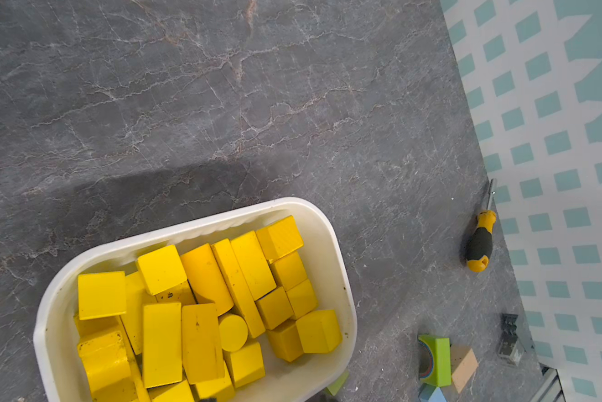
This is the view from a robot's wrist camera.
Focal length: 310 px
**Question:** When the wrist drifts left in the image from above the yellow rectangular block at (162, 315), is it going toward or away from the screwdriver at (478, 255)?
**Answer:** Away from

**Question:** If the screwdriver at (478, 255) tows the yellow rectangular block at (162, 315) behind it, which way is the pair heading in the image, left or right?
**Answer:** Right

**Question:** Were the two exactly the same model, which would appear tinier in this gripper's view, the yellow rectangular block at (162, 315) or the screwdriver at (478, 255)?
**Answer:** The screwdriver

